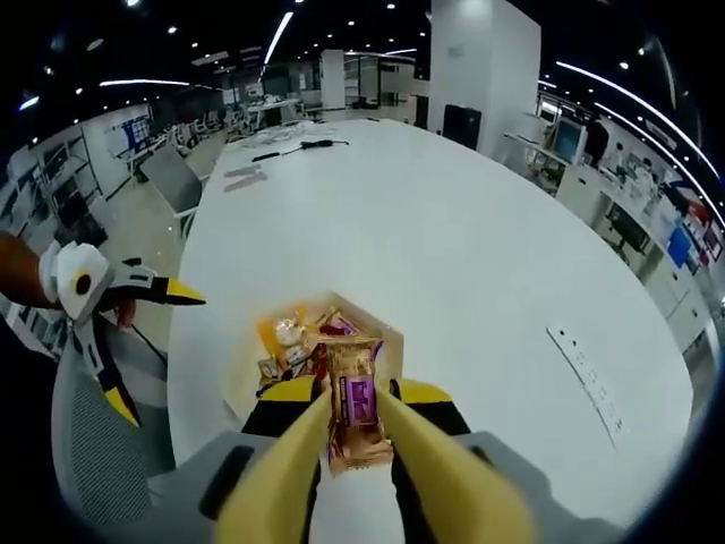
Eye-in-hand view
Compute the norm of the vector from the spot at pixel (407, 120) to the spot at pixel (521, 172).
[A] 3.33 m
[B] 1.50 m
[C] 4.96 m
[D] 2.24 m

[D] 2.24 m

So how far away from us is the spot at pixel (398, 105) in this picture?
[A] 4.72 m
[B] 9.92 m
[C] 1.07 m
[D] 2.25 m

[A] 4.72 m

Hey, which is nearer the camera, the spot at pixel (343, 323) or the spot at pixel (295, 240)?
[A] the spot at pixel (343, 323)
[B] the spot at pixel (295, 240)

[A] the spot at pixel (343, 323)

